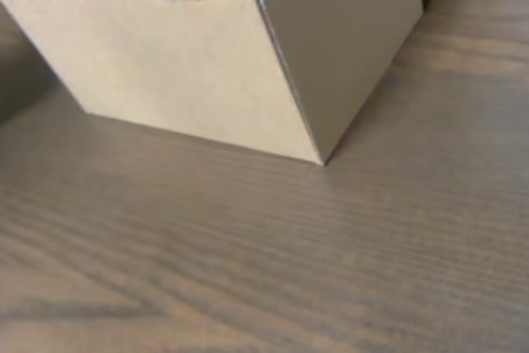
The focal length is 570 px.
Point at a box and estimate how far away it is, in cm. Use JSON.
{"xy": [217, 34], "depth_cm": 24.8}
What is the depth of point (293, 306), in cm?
25.2
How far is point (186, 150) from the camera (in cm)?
33.6
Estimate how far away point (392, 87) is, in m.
0.321
